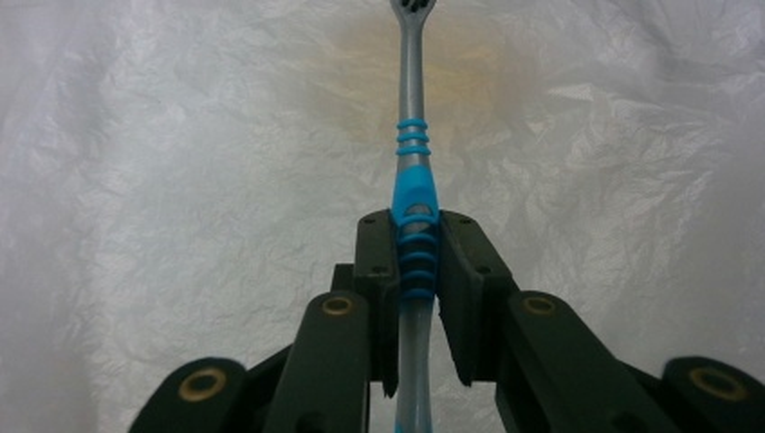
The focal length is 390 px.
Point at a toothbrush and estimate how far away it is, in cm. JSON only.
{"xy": [415, 202], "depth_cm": 10.6}
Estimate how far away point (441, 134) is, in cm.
18.7
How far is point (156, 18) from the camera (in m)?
0.204
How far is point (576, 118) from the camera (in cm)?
18.6
